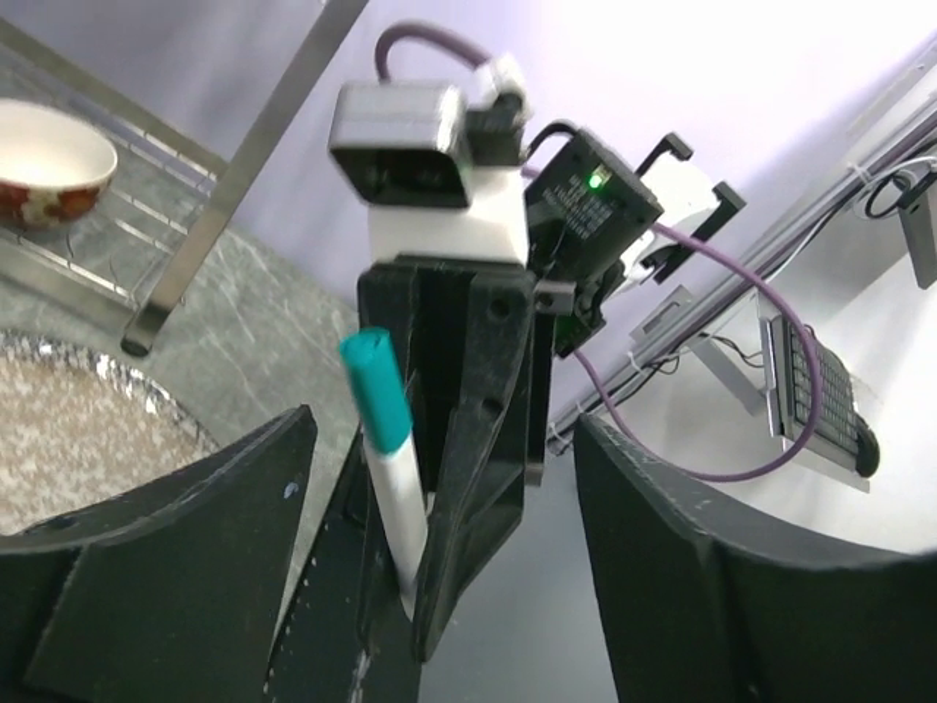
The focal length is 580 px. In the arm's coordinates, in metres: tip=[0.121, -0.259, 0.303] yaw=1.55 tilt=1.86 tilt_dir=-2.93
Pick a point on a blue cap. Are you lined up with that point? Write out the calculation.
Blue cap: at (372, 369)
Spot straight below the gripper: (408, 459)
Error right in the image ≈ -0.027 m
Error up in the image ≈ -0.016 m, after correcting for the viewing angle (in raw pixels, the point is above the landing spot)
Image right, in the arm's axes = (cos(yaw), sin(yaw)) = (cos(1.55), sin(1.55)) = (0.021, 1.000)
Image up, in the arm's axes = (-sin(yaw), cos(yaw)) = (-1.000, 0.021)
Move = error right * image right + error up * image up = -0.027 * (0.021, 1.000) + (-0.016) * (-1.000, 0.021) = (0.015, -0.027) m
Target = tip + move = (0.121, -0.259) + (0.015, -0.027) = (0.136, -0.286) m
Length of the move = sqrt(0.015^2 + (-0.027)^2) = 0.031 m
Lined up (within 0.02 m)? 0.031 >= 0.02, so no
